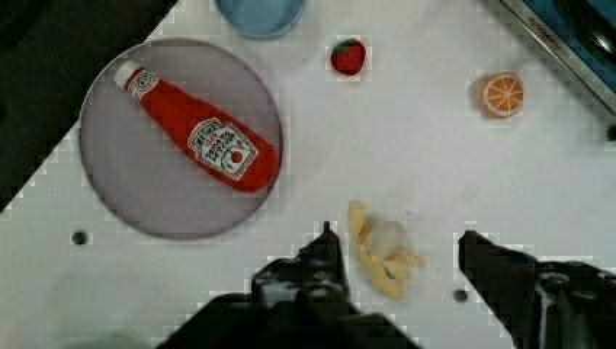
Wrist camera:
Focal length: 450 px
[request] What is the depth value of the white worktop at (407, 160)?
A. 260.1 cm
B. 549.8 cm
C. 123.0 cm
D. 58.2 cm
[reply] D. 58.2 cm
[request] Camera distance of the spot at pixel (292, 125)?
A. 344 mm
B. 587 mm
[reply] B. 587 mm
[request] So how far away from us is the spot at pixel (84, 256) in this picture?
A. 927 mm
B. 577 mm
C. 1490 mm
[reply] B. 577 mm
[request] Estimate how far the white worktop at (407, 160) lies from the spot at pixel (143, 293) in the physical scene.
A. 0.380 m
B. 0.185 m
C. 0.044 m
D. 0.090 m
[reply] A. 0.380 m
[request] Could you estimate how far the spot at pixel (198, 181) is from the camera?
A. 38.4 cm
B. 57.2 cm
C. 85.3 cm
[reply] B. 57.2 cm
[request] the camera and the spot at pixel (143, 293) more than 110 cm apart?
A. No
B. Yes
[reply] A. No
